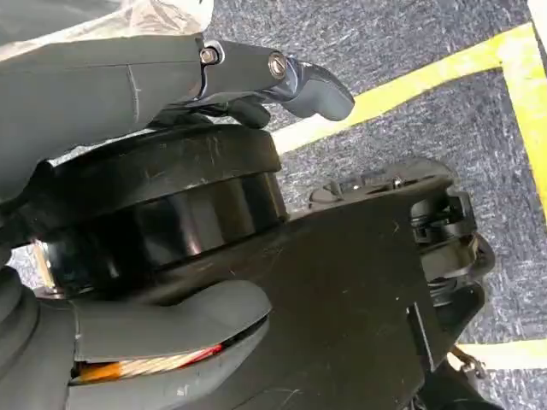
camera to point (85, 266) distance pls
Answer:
~13.5 cm.
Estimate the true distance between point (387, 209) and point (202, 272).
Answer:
~10.9 cm.
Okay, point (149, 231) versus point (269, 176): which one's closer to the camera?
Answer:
Point (149, 231).
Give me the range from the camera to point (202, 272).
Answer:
~13.0 cm.
